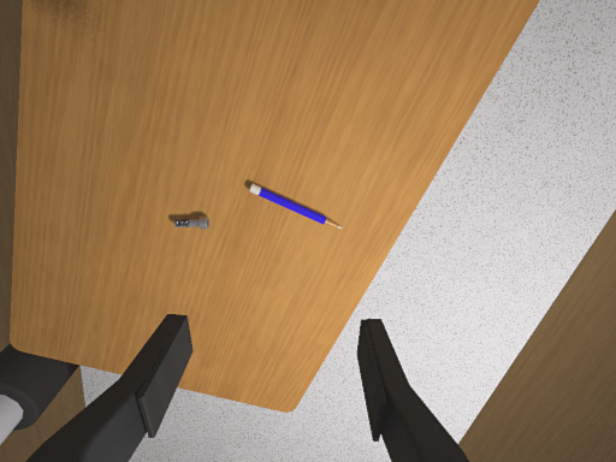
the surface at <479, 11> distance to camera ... 24 cm
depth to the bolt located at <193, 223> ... 29 cm
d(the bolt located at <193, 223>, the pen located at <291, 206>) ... 10 cm
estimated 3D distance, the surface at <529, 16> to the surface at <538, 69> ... 4 cm
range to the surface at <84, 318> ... 34 cm
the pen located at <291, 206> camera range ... 29 cm
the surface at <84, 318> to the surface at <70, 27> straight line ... 29 cm
